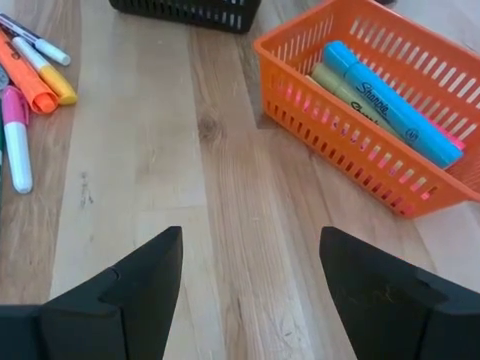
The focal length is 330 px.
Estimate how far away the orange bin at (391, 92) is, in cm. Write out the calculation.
True span ≈ 11.8 cm
Edges: (348, 176), (425, 29)
Span in the image = √((425 - 348)² + (176 - 29)²) = 166 px
Distance from the camera = focal length · true span / span in the image = 330 · 11.8 / 166 = 23.5 cm
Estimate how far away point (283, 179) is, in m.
0.22
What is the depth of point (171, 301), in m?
0.09
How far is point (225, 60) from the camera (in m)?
0.28
